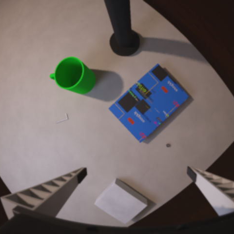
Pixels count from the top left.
horizontal and vertical TCP correction for the box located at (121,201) ... 45 millimetres to the left, 201 millimetres down
Aim at the mug image vertical direction ... up
the hex key relative offset (hand frame) ... 223 millimetres to the left, 36 millimetres up, 279 millimetres forward
the mug horizontal side vs hand ... left
forward TCP travel left to the box ... 246 millimetres
